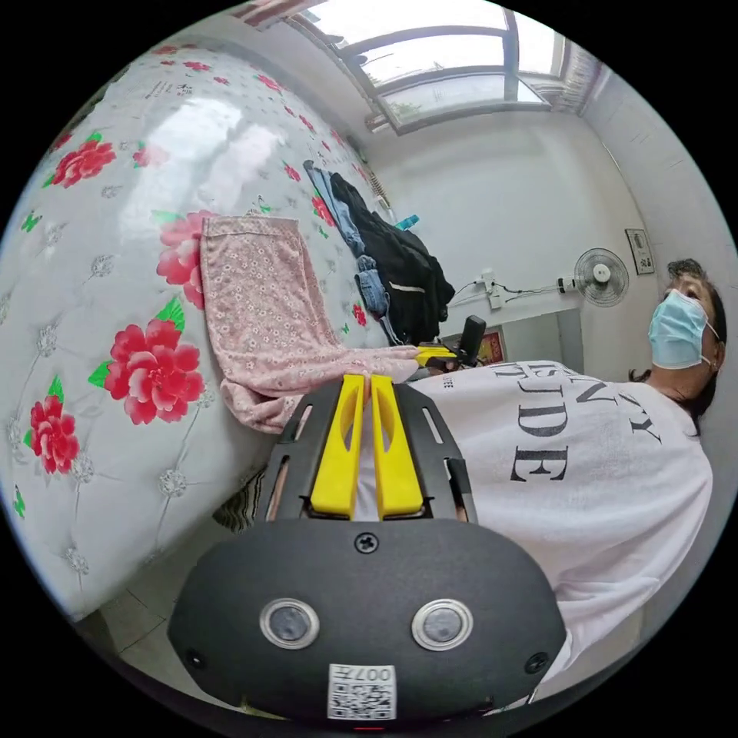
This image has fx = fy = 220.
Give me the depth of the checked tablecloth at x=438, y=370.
I can't tell, because I don't see any checked tablecloth.

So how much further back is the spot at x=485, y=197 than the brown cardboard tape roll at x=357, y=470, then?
The camera can't see the brown cardboard tape roll from here.

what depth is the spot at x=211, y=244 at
I'd estimate 241 millimetres.

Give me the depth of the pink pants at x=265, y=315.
Maybe 320 millimetres.

